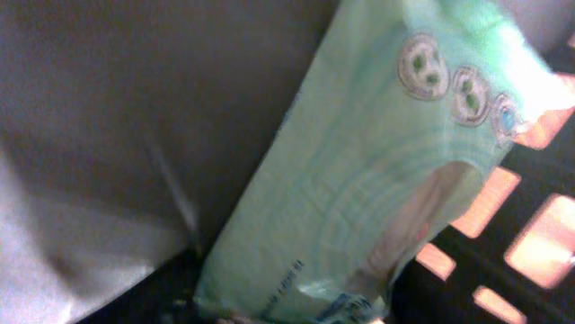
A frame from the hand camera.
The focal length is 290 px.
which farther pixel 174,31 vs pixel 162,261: Pixel 162,261
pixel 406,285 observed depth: 2.8 inches
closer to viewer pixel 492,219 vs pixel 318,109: Pixel 318,109
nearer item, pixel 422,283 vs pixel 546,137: Pixel 422,283
